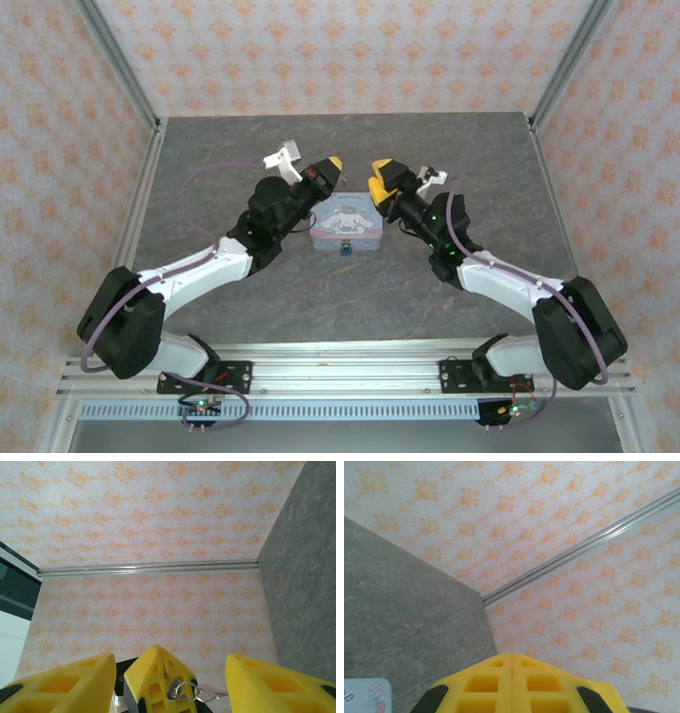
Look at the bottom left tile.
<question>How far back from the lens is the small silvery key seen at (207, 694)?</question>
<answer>0.136 m</answer>
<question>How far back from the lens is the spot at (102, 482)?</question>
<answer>0.514 m</answer>
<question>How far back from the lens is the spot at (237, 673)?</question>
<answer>0.078 m</answer>
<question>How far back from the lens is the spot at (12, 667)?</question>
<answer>1.982 m</answer>
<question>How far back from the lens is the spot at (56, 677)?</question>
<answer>0.071 m</answer>
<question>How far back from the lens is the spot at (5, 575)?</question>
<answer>2.348 m</answer>
